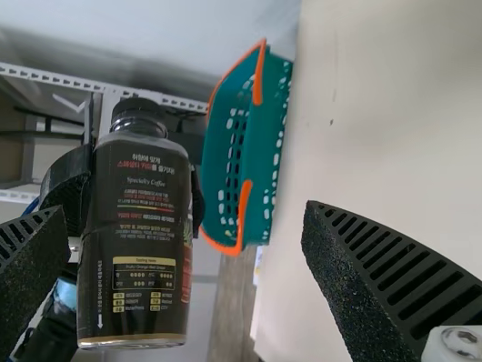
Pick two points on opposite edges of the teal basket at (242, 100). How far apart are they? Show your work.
Real size ≈ 38.5 cm
Opposite edges: (228, 254), (257, 44)
Size in the image = √((257 − 228)² + (254 − 44)²) = 212 px
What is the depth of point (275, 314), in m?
0.575
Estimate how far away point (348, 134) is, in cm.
44.0
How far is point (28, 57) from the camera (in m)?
1.260
